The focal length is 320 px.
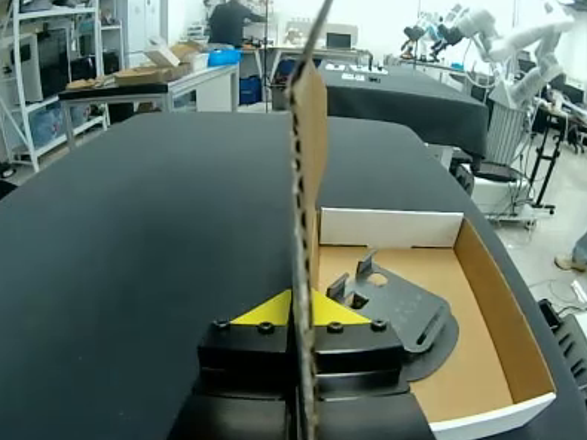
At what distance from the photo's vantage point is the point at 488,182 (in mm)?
1449

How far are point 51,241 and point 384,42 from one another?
468.2 cm

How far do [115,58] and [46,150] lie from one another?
1383 mm

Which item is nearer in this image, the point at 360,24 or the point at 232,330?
the point at 232,330

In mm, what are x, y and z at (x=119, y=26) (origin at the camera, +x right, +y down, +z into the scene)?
(-2007, -2123, 2632)

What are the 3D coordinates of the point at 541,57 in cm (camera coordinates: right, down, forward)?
(130.4, -80.0, 107.7)

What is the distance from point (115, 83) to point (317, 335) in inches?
62.70

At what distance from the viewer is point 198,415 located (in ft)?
0.196

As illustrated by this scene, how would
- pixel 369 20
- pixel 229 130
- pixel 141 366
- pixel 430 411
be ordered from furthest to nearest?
pixel 369 20, pixel 229 130, pixel 141 366, pixel 430 411

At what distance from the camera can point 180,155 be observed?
48.4 centimetres

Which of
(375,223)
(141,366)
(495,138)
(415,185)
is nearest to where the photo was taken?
(141,366)

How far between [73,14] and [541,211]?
4.335 m

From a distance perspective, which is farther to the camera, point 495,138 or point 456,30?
point 495,138

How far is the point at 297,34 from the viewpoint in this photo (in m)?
3.946

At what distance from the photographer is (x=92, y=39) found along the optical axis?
2416 mm

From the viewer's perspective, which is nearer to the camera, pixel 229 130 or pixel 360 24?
pixel 229 130

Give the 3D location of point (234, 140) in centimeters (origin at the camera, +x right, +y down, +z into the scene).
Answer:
(-10.8, -14.2, 54.7)

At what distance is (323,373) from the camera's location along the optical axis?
0.242 ft

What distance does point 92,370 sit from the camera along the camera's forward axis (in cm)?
17.0

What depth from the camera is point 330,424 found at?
0.057 meters

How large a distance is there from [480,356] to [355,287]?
0.114 meters

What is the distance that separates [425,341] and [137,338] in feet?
0.675

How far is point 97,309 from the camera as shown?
0.217 meters
